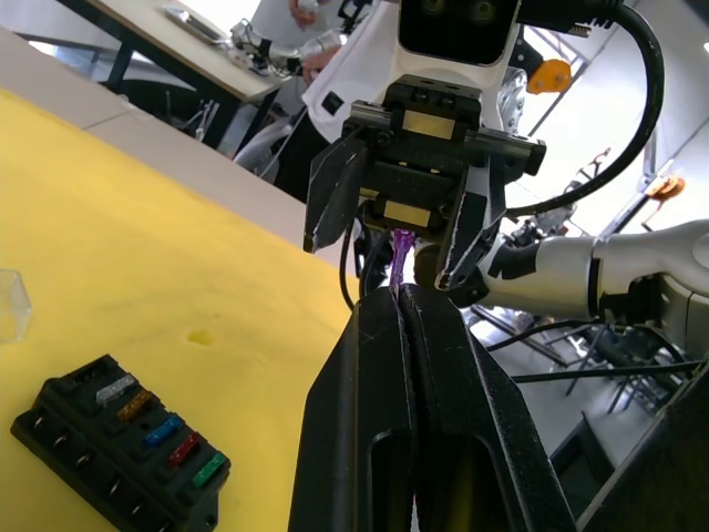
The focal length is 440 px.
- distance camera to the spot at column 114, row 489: 18.7 cm
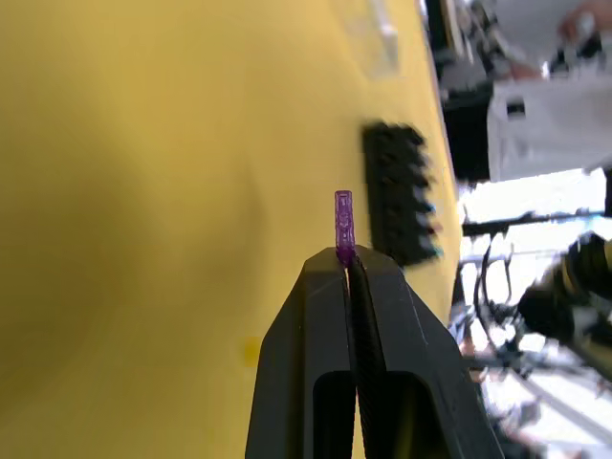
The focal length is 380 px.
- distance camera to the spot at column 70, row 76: 8.7 cm
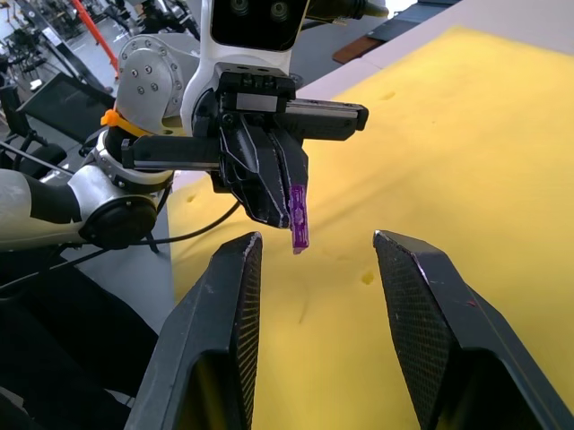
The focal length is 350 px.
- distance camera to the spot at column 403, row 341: 8.1 cm
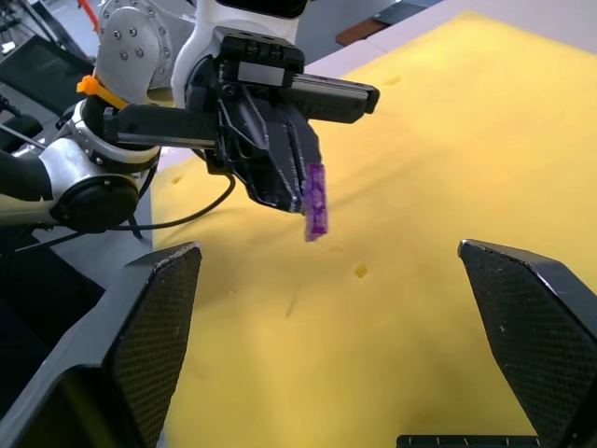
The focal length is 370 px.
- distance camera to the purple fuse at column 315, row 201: 10.0 cm
